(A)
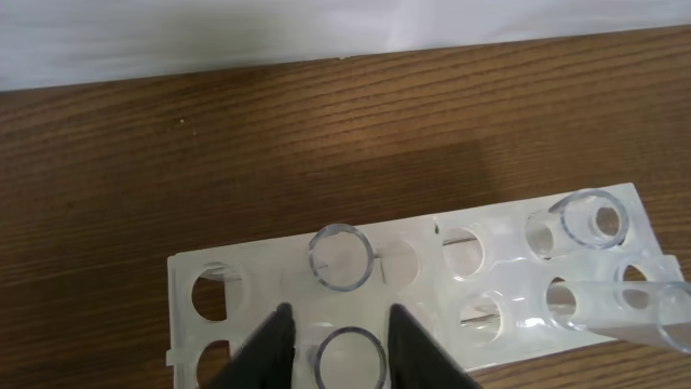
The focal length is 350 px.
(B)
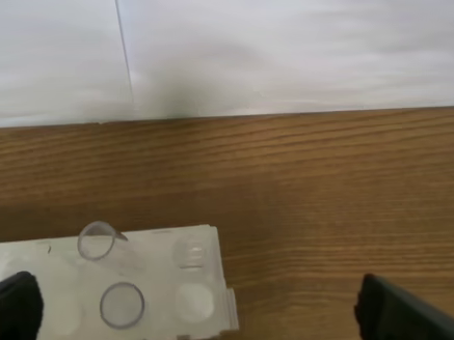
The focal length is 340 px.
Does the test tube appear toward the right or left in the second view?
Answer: left
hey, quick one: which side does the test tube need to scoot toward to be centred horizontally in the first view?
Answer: left
